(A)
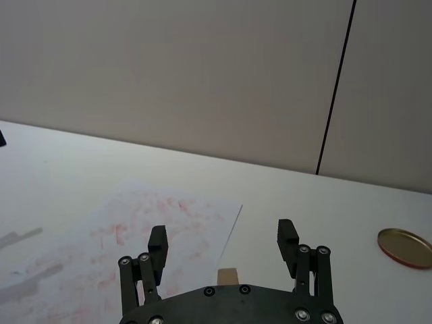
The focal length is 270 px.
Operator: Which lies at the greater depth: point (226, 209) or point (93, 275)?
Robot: Point (226, 209)
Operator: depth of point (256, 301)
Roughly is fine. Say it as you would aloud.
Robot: Four inches
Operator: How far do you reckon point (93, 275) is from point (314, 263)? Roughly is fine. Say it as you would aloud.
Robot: Ten inches
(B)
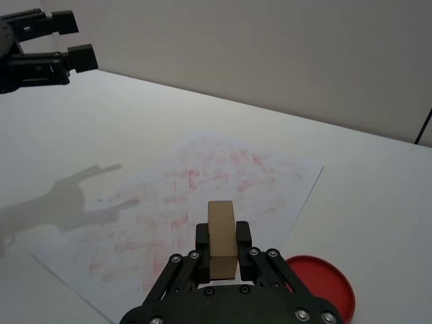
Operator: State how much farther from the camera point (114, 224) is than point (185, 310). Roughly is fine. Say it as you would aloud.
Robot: Seven inches
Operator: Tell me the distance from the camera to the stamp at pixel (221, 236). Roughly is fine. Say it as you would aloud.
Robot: Six inches
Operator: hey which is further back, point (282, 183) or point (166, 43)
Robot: Point (166, 43)
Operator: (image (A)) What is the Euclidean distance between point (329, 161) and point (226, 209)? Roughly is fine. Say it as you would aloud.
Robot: Ten inches
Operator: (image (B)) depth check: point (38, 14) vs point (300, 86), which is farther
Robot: Point (300, 86)
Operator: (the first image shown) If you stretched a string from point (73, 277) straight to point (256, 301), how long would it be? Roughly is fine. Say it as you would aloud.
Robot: Ten inches
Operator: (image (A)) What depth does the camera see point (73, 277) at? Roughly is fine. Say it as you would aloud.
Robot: Eleven inches
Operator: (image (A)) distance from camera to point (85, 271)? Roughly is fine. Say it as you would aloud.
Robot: Twelve inches
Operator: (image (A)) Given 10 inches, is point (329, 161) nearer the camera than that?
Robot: No
